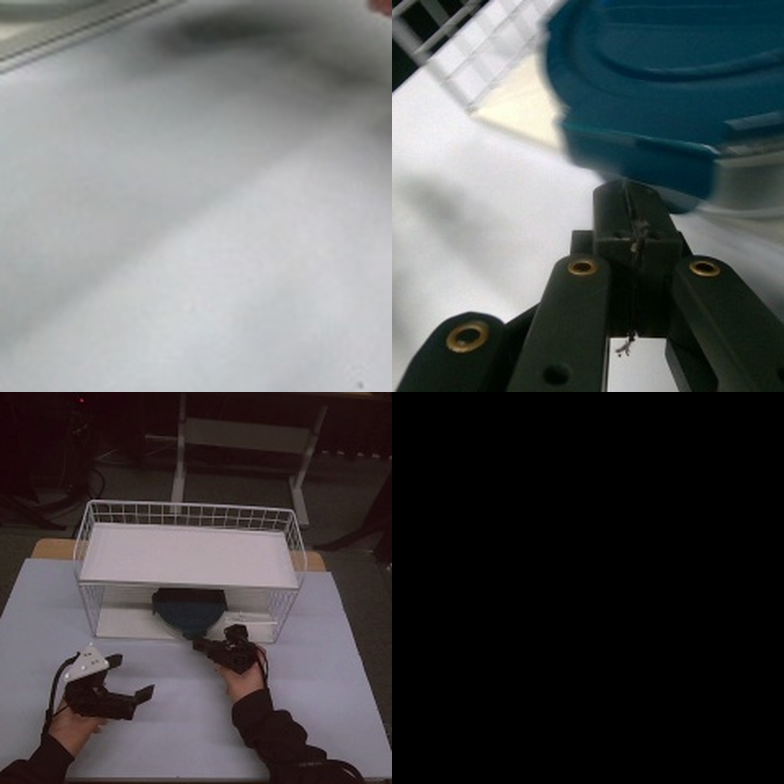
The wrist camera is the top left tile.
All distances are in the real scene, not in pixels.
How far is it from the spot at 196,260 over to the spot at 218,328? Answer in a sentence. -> A string stretched from the spot at 196,260 to the spot at 218,328 would measure 0.9 in.
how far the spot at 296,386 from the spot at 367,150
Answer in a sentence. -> Between the spot at 296,386 and the spot at 367,150, the distance is 4.1 in.
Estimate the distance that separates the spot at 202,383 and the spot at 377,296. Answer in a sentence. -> From the spot at 202,383 to the spot at 377,296 it is 2.6 in.
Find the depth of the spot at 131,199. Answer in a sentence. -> Relative to the camera, the spot at 131,199 sits at a depth of 8.6 in.
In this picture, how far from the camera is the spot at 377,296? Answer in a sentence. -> The spot at 377,296 has a depth from the camera of 8.6 in.
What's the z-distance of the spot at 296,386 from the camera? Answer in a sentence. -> From the lens, the spot at 296,386 is about 7.6 in away.
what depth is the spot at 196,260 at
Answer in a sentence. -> Relative to the camera, the spot at 196,260 sits at a depth of 8.3 in.
